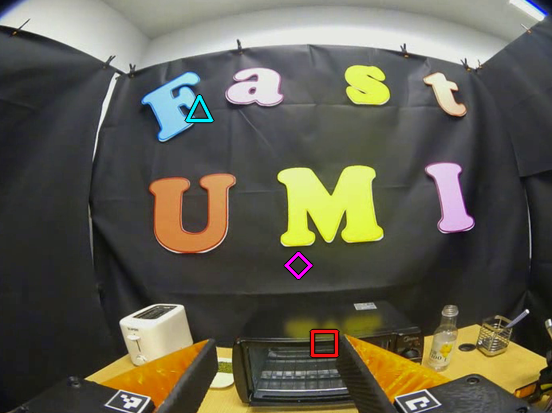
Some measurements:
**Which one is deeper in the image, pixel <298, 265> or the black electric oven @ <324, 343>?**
pixel <298, 265>

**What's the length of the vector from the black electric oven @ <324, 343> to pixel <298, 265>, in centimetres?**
roughly 43.6 centimeters

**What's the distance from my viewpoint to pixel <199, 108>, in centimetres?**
roughly 89.5 centimeters

